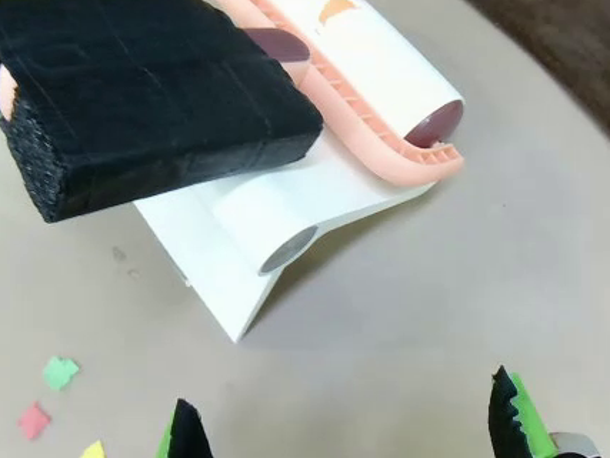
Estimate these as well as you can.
What's the distance to the pink-framed lint roller @ (x=353, y=60) from the camera position? Answer in cm. Answer in JSON.
Answer: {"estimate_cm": 18.9}
how far is the bench @ (x=537, y=327) from the pink-framed lint roller @ (x=353, y=60) in real life
Answer in cm. Answer in JSON.
Answer: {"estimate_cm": 14.4}
In three-dimensional space, how far apart are the paper scraps @ (x=59, y=374) and the spot at pixel (x=10, y=248)? Answer in cm. Answer in JSON.
Answer: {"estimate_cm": 8.1}
How much distance separates the camera from the paper scraps @ (x=59, y=374)? Answer in cm. Answer in JSON.
Answer: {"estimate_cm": 25.3}
depth of the bench @ (x=537, y=327)
Answer in cm. Answer in JSON.
Answer: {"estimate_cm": 21.9}
